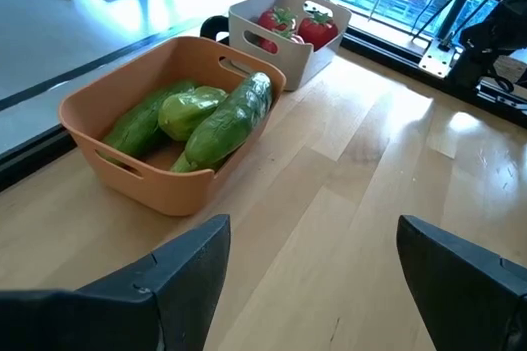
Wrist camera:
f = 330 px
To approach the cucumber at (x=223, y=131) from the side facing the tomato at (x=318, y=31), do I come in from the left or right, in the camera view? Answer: Right
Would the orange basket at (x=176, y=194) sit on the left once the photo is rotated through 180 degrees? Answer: No
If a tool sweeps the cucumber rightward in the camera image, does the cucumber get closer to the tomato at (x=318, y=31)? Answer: Yes
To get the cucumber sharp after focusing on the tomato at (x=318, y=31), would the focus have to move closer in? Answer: Yes
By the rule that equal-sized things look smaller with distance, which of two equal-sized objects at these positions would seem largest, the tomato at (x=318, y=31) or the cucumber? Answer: The cucumber
